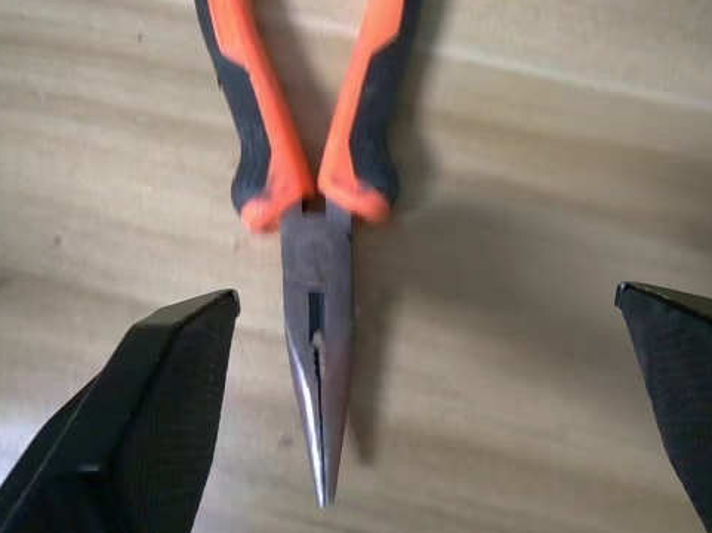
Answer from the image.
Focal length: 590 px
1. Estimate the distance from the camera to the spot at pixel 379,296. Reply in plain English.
The distance between the lens and the spot at pixel 379,296 is 0.146 m.
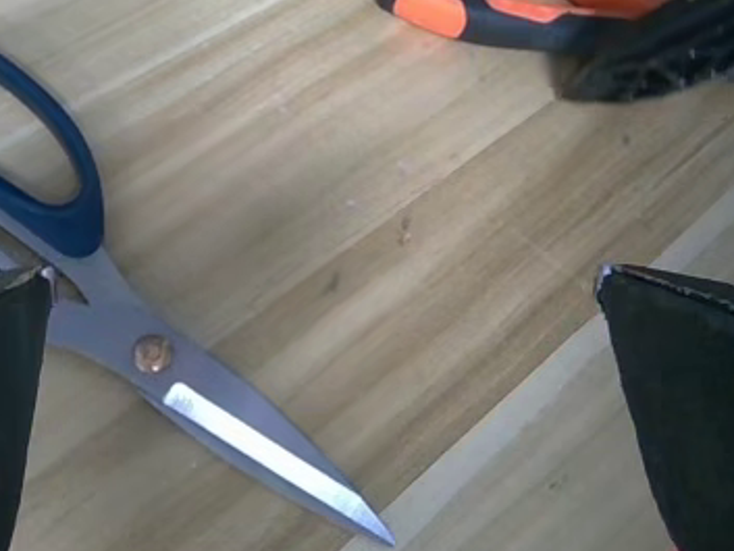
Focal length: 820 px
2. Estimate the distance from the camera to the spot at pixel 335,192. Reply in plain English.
The distance between the lens and the spot at pixel 335,192 is 0.235 m.
